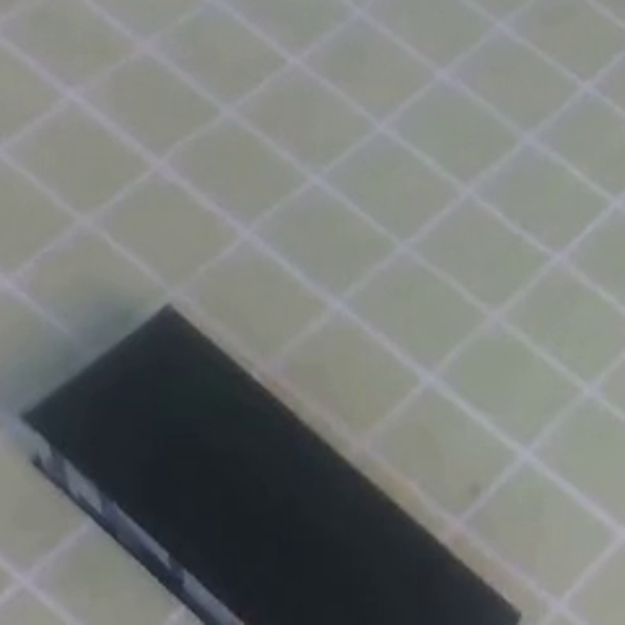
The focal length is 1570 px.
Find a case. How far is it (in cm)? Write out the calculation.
Position in the image: (271, 532)
Opposite edges: (192, 609), (339, 452)
Apparent span = √((339 − 192)² + (609 − 452)²) = 215 px
True span ≈ 7.3 cm
Depth = focal length × true span ÷ apparent span = 1570 × 7.3 ÷ 215 = 53.3 cm
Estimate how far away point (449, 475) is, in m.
0.593
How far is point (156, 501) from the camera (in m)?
0.531
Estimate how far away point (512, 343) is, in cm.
62.4
